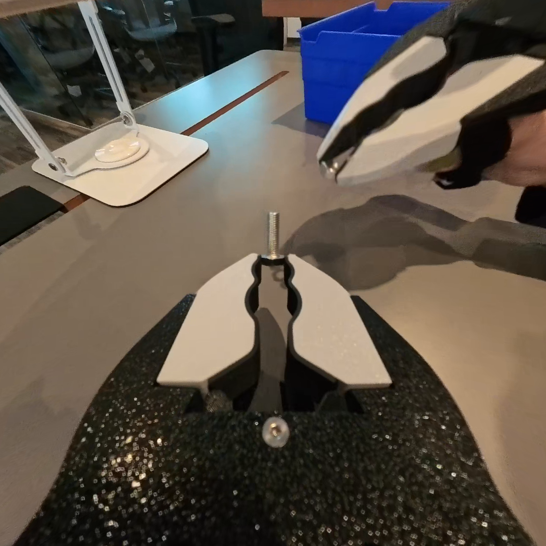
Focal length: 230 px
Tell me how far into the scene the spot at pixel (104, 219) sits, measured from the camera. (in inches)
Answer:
10.2 inches
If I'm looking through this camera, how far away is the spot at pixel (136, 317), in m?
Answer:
0.185 meters
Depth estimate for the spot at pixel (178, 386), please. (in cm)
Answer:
6.3 centimeters
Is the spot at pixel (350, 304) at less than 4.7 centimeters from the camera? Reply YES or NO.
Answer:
NO
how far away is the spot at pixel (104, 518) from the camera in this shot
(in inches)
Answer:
1.5 inches
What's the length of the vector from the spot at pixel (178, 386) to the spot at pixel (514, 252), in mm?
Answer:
277 millimeters
